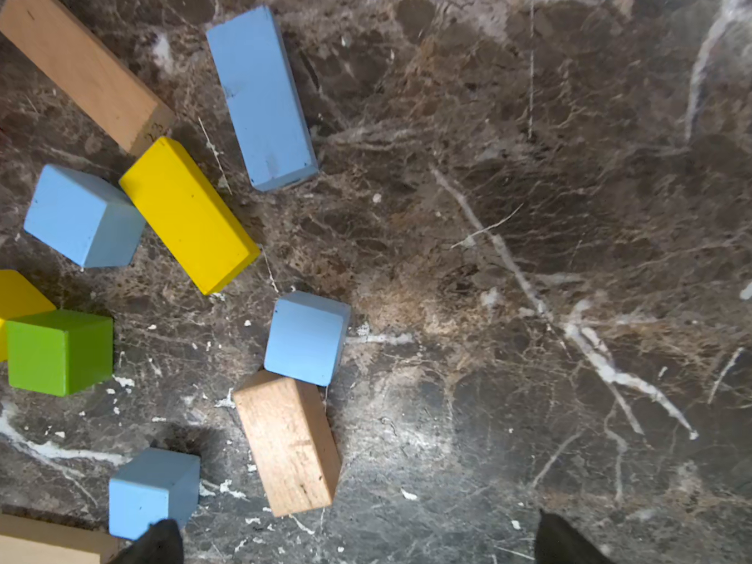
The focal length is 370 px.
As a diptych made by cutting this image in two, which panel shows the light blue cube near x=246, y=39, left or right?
left
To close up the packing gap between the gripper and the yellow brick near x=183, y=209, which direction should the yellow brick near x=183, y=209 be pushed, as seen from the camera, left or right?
right
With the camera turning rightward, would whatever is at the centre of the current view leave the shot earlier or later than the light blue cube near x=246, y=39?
later
